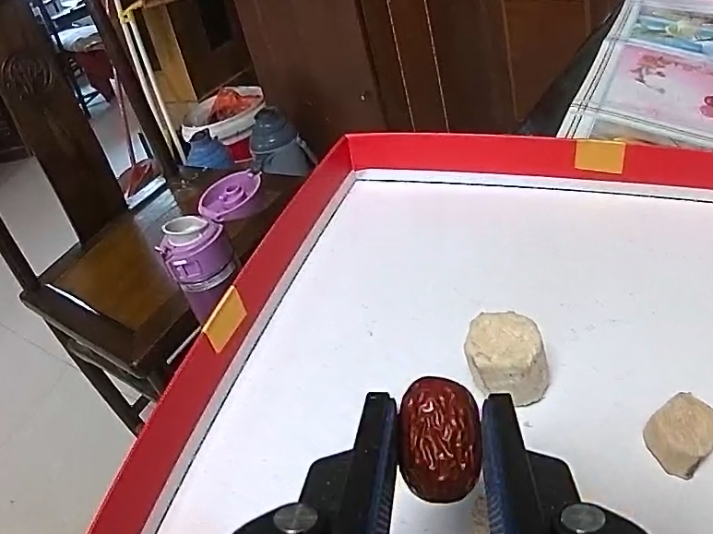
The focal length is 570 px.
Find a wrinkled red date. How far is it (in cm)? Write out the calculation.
Location: (436, 410)
Endpoints: (440, 378), (440, 502)
Size in pixels = 502 - 378 = 124 px
Actual size ≈ 2.7 cm
Depth = focal length · actual size / size in pixels = 570 · 2.7 / 124 = 12.4 cm
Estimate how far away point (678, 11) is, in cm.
53.3
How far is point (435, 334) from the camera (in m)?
0.221
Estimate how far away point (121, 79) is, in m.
0.916
